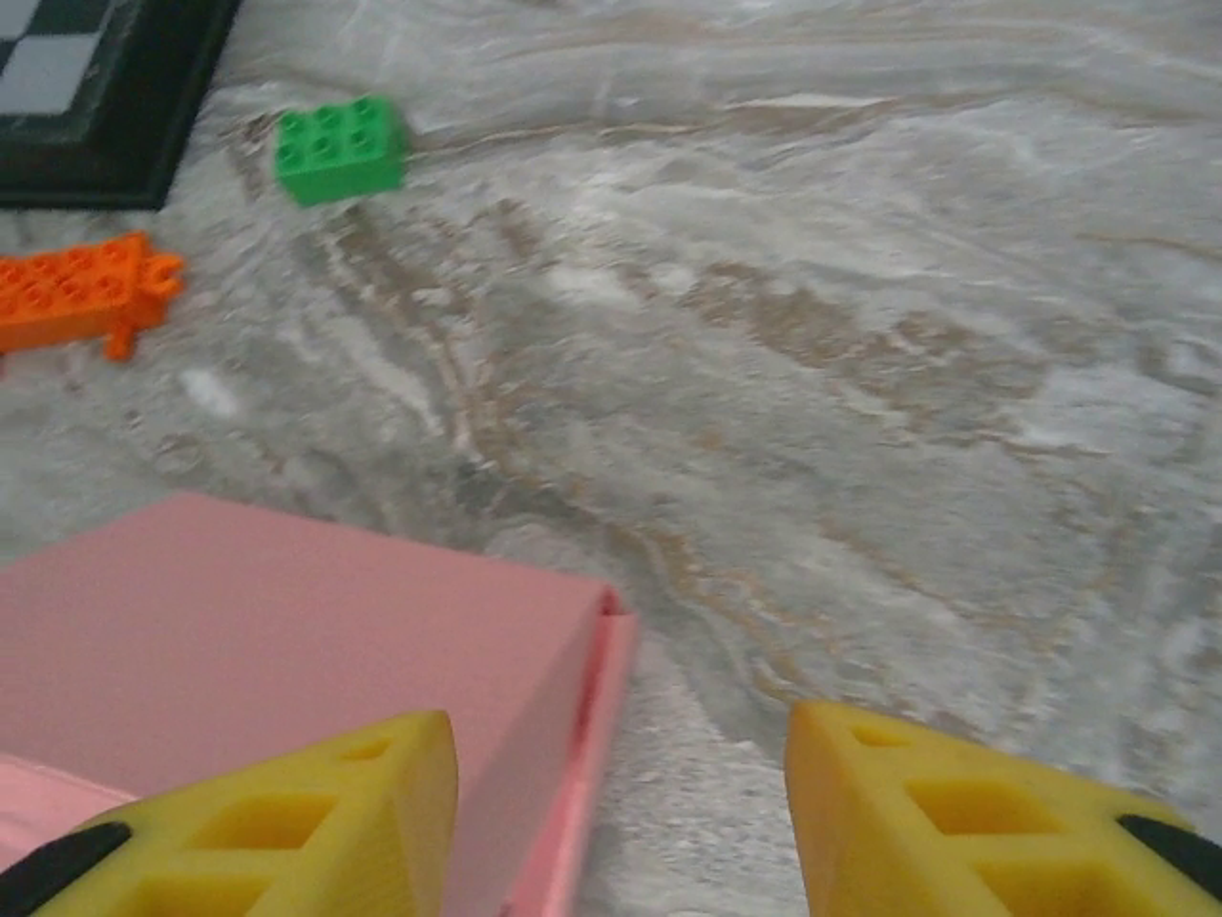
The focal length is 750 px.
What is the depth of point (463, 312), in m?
0.287
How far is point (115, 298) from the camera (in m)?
0.294
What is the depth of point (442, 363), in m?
0.281
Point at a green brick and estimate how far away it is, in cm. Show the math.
Location: (337, 151)
Edge pixels: (276, 163), (407, 138)
Apparent size = √((407 − 276)² + (163 − 138)²) = 133 px
Real size ≈ 5.4 cm
Distance = focal length × real size ÷ apparent size = 750 × 5.4 ÷ 133 = 30.5 cm
